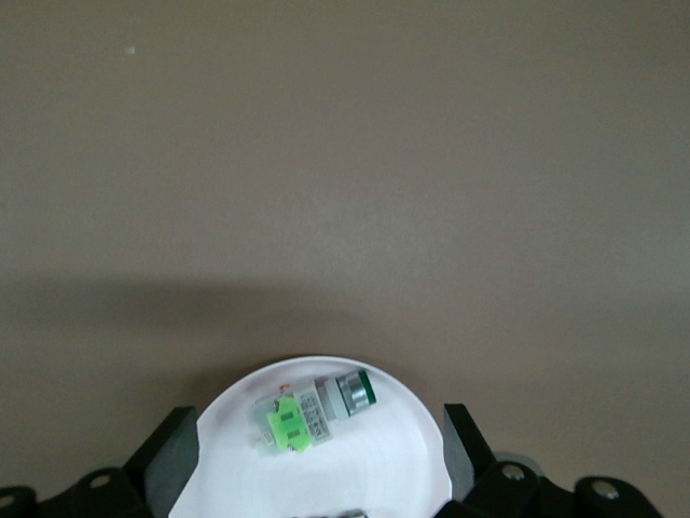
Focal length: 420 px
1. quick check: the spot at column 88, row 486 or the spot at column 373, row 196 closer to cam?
The spot at column 88, row 486
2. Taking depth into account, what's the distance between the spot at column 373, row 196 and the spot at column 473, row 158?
Roughly 8 cm
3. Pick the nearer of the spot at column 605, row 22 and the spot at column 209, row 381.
The spot at column 209, row 381
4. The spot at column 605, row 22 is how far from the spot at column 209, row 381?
Roughly 40 cm
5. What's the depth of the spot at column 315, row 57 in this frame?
Roughly 29 cm
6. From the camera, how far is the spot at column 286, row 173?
Roughly 29 cm
